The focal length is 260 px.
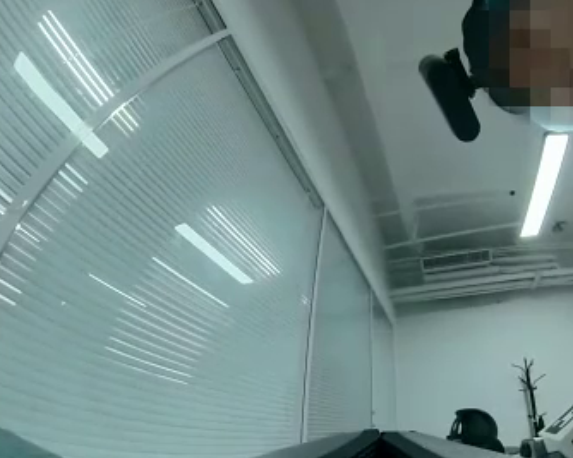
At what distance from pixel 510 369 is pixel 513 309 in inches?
35.43

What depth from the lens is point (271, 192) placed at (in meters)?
1.255

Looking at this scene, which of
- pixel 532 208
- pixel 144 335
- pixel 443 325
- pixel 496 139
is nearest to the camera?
pixel 144 335

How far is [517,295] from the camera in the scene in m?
2.529

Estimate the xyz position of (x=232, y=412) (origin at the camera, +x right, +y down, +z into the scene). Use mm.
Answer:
(-204, 537, 688)

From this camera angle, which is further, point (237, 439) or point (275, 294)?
point (275, 294)

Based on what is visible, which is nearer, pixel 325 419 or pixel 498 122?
pixel 325 419

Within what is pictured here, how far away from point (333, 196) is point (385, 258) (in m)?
1.751

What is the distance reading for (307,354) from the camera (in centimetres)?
111.8

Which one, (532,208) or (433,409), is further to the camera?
(433,409)

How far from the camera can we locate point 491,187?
2.327 meters

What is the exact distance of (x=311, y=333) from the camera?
1.189 metres

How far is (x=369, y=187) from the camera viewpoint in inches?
116.23

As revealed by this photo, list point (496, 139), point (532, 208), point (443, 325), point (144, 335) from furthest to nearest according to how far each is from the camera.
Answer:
point (443, 325) > point (496, 139) > point (532, 208) > point (144, 335)

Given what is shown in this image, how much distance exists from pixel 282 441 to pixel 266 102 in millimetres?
1511

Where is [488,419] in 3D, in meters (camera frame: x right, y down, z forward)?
(0.847, 0.825, 0.678)

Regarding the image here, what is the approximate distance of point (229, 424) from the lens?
0.658 m

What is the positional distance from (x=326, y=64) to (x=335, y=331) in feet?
7.146

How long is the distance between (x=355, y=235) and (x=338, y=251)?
48.3 centimetres

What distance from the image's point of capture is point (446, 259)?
272.9cm

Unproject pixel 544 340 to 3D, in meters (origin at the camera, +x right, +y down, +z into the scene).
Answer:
(3.174, 1.253, 1.915)

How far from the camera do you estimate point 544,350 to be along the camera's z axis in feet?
6.013

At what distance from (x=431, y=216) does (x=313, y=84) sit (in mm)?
2022
